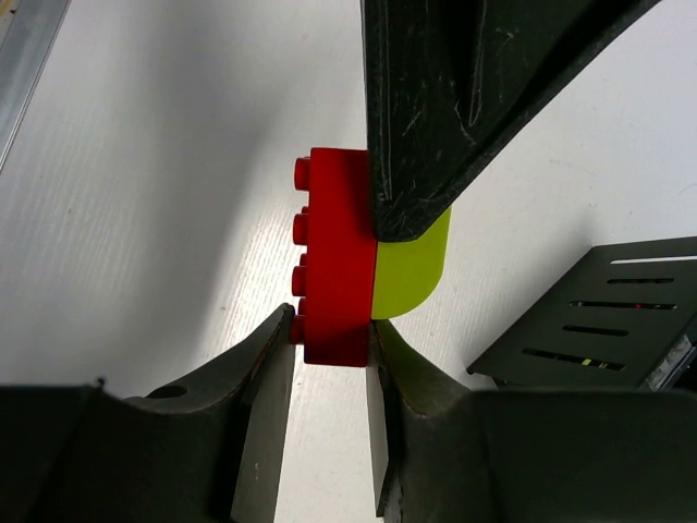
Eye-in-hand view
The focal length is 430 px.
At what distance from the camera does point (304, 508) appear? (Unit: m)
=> 0.287
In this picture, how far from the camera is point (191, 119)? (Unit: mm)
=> 269
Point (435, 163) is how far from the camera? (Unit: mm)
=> 105
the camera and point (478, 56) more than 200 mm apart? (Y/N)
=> N.
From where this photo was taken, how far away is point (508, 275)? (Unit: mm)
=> 366
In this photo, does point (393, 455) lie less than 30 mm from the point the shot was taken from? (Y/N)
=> N.
